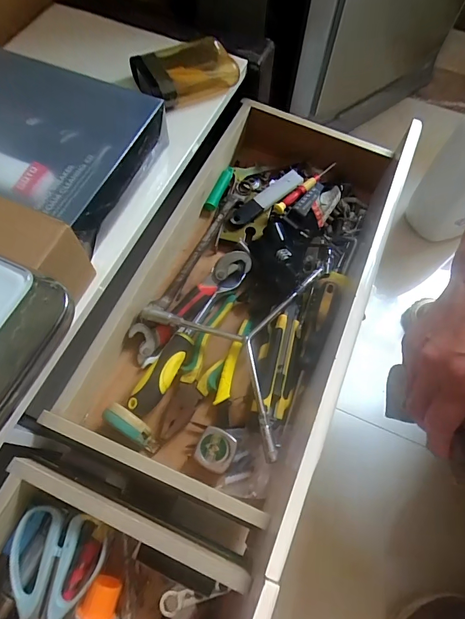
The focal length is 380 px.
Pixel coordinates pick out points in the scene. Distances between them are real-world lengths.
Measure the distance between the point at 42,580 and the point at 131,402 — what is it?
171 millimetres

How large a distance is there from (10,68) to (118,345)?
0.326m

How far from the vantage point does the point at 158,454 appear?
1.397 ft

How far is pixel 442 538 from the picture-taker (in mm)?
530

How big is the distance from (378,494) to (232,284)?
380mm

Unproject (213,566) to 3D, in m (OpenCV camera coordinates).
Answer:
(-0.017, 0.223, 0.328)

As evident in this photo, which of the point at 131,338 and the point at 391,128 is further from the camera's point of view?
the point at 391,128

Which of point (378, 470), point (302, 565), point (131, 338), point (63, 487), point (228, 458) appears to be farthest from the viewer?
point (378, 470)

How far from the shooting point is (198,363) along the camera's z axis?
458mm

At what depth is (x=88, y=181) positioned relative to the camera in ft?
1.168

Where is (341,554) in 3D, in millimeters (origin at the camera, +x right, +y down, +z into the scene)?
(151, 340, 524)

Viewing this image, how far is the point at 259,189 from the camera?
580 mm

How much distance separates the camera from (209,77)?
484 mm

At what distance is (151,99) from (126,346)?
0.281 m

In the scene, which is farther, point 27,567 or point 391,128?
point 391,128

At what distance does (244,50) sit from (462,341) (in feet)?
1.547

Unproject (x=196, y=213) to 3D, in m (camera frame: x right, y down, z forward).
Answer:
(-0.052, -0.140, 0.550)

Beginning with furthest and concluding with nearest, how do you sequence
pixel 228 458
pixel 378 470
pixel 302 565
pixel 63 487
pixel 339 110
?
pixel 339 110 > pixel 378 470 > pixel 302 565 > pixel 228 458 > pixel 63 487

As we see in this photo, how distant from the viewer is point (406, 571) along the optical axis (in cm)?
51.2

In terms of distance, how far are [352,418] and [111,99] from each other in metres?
0.548

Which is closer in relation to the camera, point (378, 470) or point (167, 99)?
point (167, 99)

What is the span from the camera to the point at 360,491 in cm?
56.3

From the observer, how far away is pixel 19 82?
41.1 centimetres
